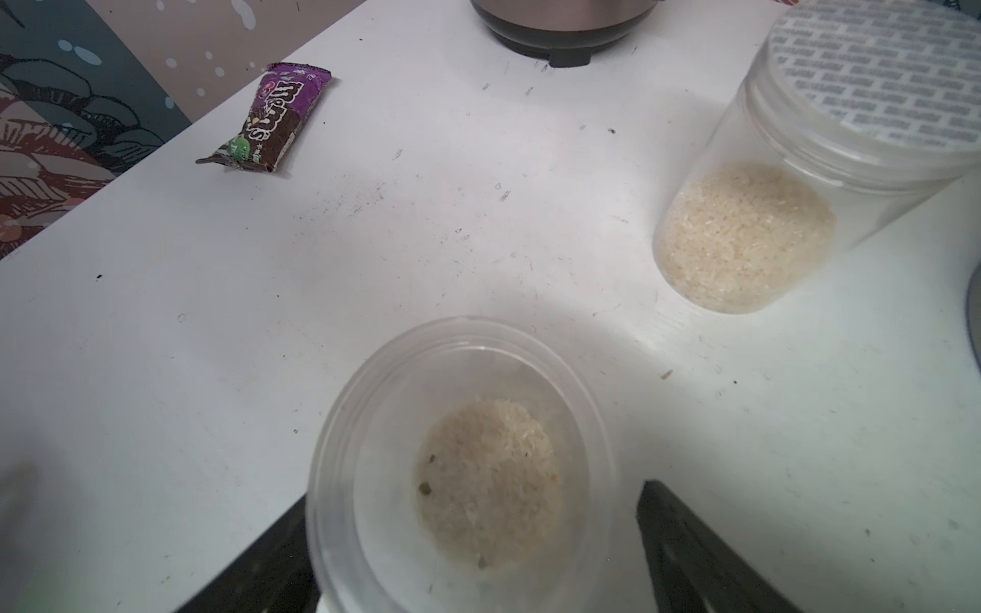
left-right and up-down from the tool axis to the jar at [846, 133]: 118 mm to the right and 84 mm up.
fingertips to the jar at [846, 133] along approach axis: 63 mm.
